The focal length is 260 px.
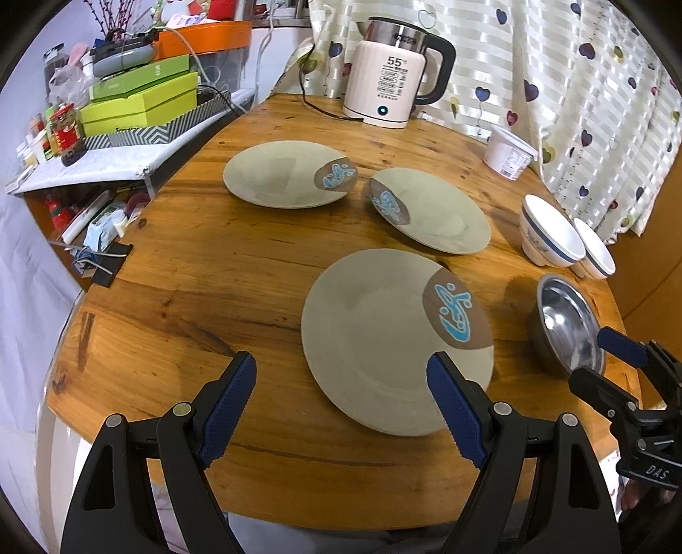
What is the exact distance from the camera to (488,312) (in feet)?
0.72

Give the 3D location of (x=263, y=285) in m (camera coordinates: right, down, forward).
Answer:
(-0.059, 0.000, 0.199)

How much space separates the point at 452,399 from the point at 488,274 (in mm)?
209

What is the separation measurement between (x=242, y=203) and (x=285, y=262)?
0.09 metres

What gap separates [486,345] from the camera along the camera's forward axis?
0.598ft

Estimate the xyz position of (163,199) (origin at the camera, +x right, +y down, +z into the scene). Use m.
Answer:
(-0.201, -0.099, 0.240)

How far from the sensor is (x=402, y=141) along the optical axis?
422 millimetres

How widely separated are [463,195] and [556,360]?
233mm

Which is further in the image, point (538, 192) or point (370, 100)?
point (538, 192)

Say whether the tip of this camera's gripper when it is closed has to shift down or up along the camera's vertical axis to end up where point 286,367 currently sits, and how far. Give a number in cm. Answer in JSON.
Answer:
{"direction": "down", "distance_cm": 2.0}

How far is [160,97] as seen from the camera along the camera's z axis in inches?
11.07

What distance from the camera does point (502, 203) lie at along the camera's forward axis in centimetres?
36.1

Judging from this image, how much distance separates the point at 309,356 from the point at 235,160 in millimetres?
243

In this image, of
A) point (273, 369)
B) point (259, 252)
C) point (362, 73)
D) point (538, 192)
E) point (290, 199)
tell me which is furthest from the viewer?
point (538, 192)

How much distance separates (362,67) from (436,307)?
0.47m

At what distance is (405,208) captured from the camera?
0.887 ft

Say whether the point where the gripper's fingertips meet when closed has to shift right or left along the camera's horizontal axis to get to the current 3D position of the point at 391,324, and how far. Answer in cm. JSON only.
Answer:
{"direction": "right", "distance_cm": 3.9}

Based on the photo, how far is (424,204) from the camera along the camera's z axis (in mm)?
285

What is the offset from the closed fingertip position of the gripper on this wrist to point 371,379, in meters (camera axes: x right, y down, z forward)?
(0.021, 0.026, 0.033)

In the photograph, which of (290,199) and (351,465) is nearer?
(351,465)

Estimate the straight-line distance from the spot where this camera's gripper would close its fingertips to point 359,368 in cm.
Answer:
4.2

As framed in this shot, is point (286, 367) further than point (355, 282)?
No

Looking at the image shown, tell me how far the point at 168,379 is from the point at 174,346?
0.084ft

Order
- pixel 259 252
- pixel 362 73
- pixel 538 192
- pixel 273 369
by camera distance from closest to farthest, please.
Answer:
1. pixel 273 369
2. pixel 259 252
3. pixel 362 73
4. pixel 538 192

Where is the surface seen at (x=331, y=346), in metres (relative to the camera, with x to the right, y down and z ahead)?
(-0.005, 0.040, 0.168)

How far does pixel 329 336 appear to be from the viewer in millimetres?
171

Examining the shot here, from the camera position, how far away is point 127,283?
0.575ft
